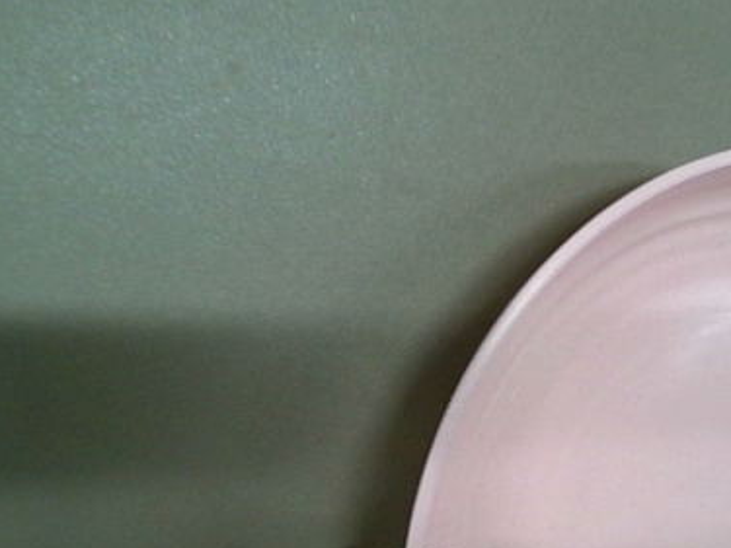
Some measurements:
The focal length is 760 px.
The surface at x=334, y=383: less than 10 centimetres from camera? Answer: No.
how far away is the surface at x=706, y=371 from the camera in this shot
Give it in cm. No need to be exact. Answer: 17
Camera distance of the surface at x=503, y=164? Give it in cm. No need to be exact. Answer: 17
